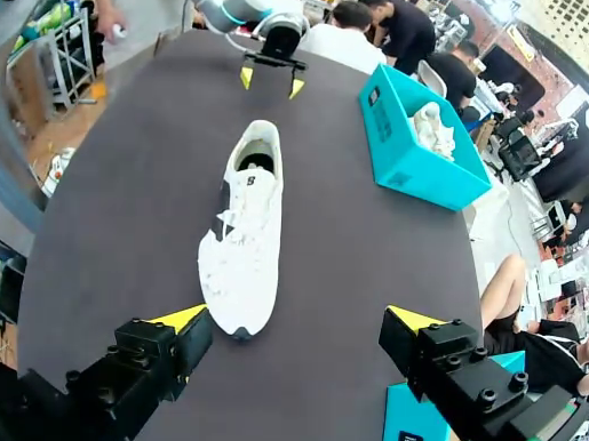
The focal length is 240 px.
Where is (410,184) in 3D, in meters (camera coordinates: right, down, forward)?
(0.258, -0.081, 0.492)

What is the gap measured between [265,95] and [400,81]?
42.0 cm

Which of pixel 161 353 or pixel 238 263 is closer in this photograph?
pixel 161 353

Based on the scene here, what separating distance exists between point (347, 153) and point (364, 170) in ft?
0.180

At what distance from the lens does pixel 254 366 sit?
282 millimetres

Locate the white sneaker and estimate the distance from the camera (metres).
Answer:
(243,227), 0.287 metres

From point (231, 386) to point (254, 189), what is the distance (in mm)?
265

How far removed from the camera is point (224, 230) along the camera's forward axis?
285 millimetres

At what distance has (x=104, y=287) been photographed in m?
0.257

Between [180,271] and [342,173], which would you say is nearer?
[180,271]

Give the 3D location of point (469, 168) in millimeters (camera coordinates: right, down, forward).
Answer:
(493, -149, 539)

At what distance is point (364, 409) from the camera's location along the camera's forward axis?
287 millimetres

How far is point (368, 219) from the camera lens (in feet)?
1.487

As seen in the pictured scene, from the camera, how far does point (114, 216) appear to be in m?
0.306

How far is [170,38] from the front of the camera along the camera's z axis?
0.666 meters

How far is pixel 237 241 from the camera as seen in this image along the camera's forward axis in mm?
283

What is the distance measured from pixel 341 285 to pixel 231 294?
18.8 centimetres

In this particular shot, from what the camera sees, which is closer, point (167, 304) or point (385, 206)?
point (167, 304)
